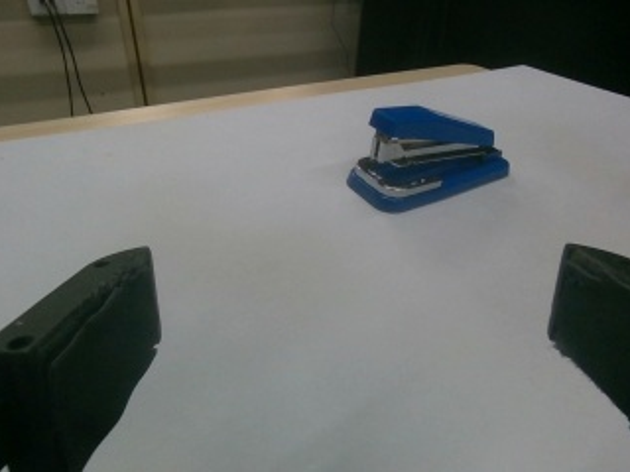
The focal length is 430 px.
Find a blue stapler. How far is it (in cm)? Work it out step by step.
Pixel: (434, 158)
Edges: (429, 111), (429, 201)
Span in pixels = 201 - 111 = 90 px
Physical span ≈ 6.3 cm
Depth = focal length * physical span / span in pixels = 430 * 6.3 / 90 = 30.1 cm
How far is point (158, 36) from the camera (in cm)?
137.2
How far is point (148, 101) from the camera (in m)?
1.45
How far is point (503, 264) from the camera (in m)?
0.26
